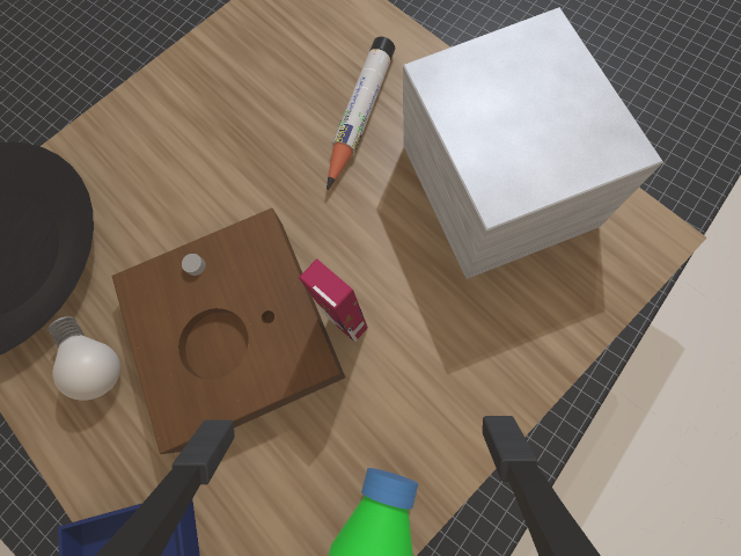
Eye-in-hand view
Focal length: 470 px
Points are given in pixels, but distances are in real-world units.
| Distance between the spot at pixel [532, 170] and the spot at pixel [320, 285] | 12.7 centimetres |
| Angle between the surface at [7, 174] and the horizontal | 27 degrees |
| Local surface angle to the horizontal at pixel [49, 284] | 24 degrees |
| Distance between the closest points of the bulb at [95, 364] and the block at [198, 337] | 1.6 centimetres |
